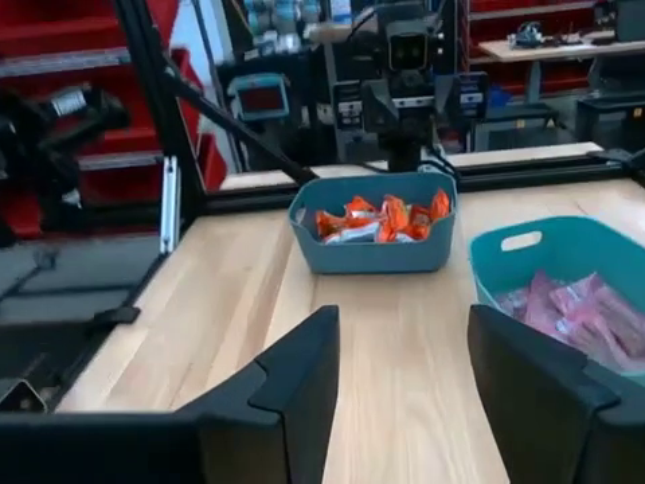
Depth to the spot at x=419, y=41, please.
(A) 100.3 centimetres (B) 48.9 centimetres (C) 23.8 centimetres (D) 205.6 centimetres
(B) 48.9 centimetres
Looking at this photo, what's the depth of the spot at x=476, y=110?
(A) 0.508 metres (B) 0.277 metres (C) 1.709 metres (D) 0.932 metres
(A) 0.508 metres
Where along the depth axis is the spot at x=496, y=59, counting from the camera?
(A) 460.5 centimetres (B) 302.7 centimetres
(B) 302.7 centimetres
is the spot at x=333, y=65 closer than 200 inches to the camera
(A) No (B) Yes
(B) Yes
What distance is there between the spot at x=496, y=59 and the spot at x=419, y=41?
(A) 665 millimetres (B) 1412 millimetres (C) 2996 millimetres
(C) 2996 millimetres
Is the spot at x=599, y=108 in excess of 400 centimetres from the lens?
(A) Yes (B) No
(B) No
